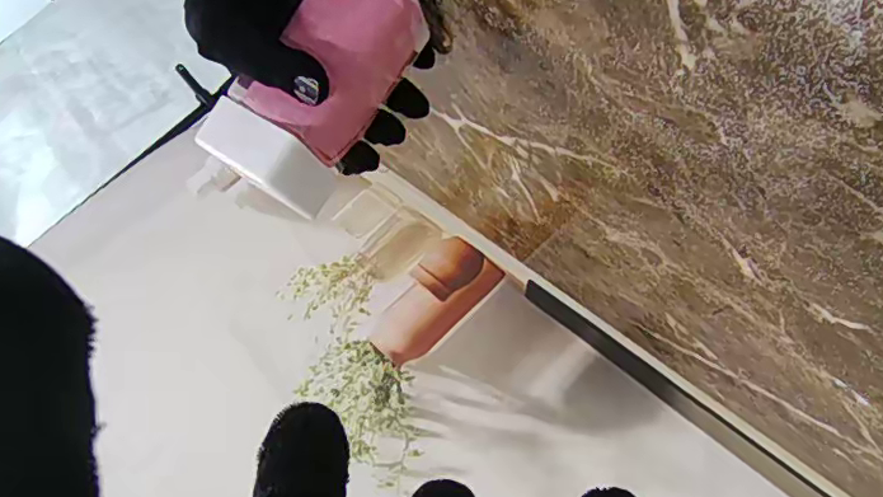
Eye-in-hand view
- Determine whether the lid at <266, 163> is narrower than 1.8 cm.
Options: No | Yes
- No
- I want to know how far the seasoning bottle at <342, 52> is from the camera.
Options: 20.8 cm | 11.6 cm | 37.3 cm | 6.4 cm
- 37.3 cm
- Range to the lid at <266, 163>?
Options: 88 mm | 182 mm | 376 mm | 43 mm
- 376 mm
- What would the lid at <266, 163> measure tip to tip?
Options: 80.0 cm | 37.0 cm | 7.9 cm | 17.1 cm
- 7.9 cm
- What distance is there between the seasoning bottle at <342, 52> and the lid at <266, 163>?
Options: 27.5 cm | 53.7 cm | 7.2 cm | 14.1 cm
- 7.2 cm
